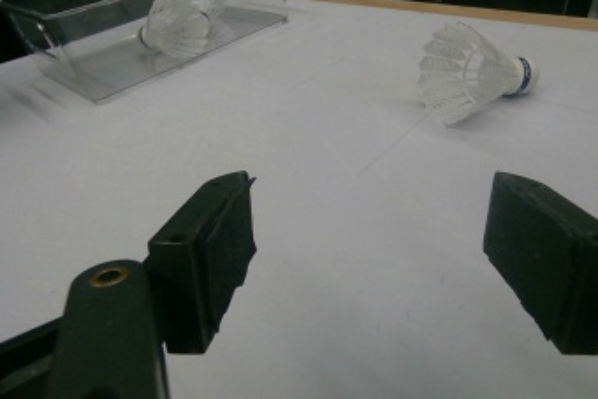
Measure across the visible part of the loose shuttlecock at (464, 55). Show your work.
Physical size ~ 5.5 cm
Edges: (451, 25), (487, 106)
Size in pixels = sqrt((487 - 451)**2 + (106 - 25)**2) = 89 px
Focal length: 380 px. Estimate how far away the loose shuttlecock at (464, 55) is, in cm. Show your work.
Distance from the camera = focal length * physical size / size in pixels = 380 * 5.5 / 89 = 23.5 cm
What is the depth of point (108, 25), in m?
0.32
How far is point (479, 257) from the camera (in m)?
0.17
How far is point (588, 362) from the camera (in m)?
0.13
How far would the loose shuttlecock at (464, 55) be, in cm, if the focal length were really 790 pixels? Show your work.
Distance from the camera = focal length * physical size / size in pixels = 790 * 5.5 / 89 = 48.8 cm
